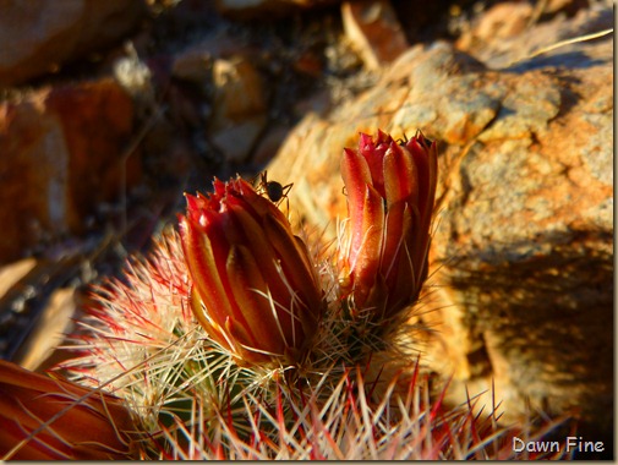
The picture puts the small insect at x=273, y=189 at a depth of 0.13 m.
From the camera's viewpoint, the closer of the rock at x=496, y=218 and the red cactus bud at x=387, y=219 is the red cactus bud.
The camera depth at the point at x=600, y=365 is 0.17 m.
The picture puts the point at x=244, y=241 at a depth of 0.12 m.
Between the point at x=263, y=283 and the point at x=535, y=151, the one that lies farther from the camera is the point at x=535, y=151.
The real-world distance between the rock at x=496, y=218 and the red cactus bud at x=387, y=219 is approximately 0.04 m.
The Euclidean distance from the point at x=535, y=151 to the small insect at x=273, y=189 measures 0.05 m.
